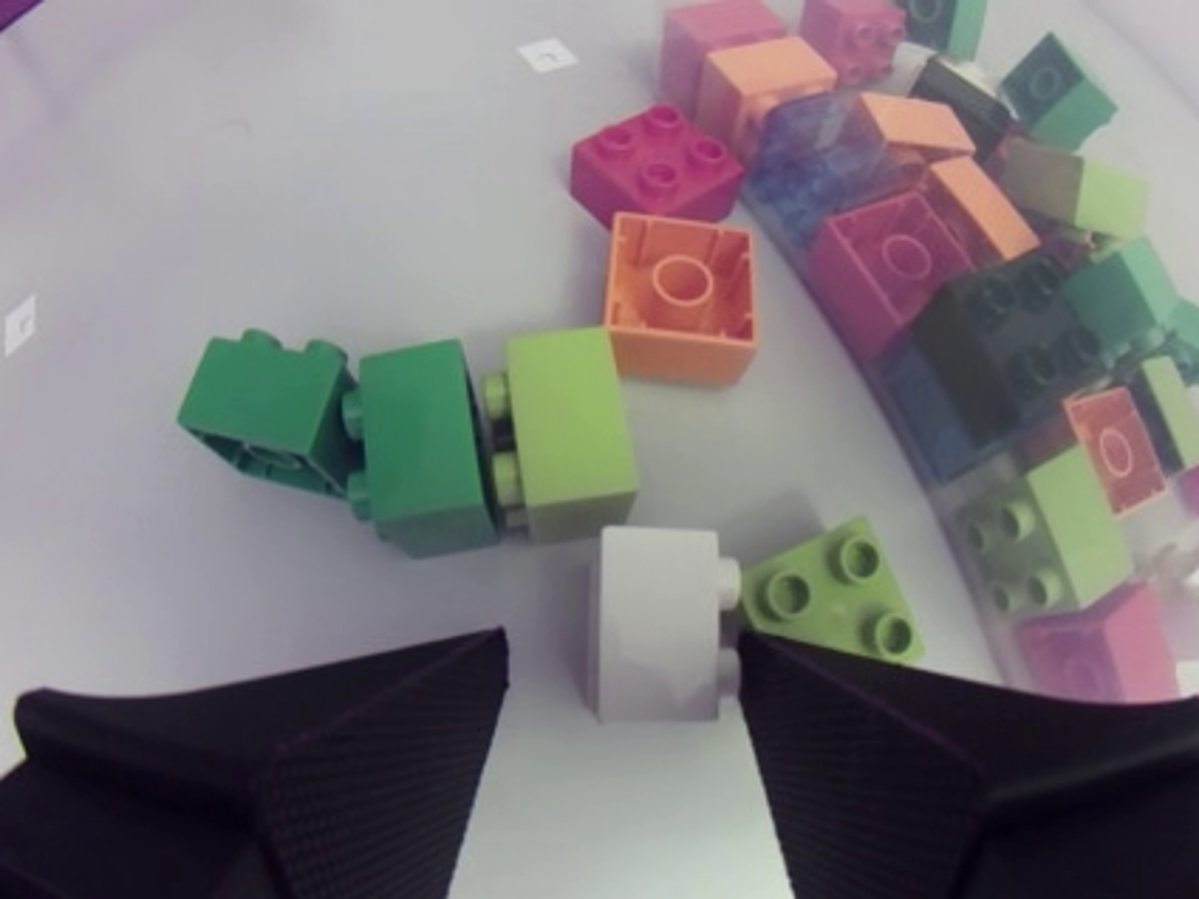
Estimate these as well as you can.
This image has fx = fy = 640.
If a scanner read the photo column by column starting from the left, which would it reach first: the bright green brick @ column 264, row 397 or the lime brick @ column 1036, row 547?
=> the bright green brick
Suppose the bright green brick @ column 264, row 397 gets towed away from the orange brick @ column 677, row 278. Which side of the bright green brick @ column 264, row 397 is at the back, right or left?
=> right
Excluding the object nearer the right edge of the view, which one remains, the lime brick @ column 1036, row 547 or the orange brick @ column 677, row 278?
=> the orange brick
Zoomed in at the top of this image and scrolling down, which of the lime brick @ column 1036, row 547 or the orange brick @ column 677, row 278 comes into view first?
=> the orange brick
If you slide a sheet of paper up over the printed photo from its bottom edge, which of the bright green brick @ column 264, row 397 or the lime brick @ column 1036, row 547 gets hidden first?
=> the lime brick
